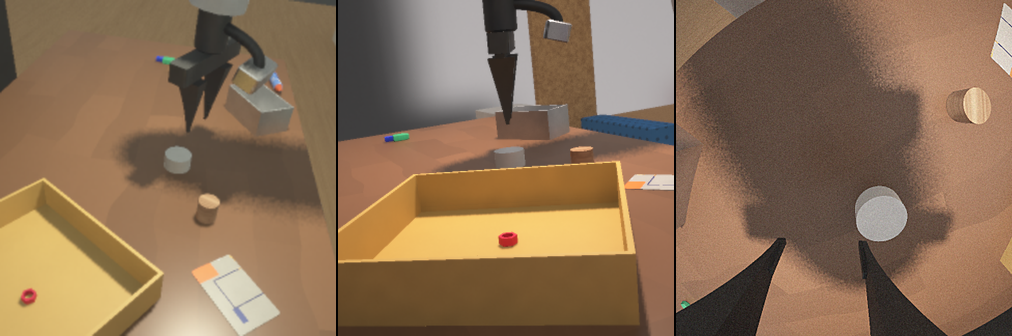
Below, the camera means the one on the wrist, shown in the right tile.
Question: Does the end effector have to travel left to line up with the cylinder at (880,213)?
Answer: No.

Question: how far ahead along the gripper direction is the cylinder at (880,213)
Answer: 3.0 centimetres.

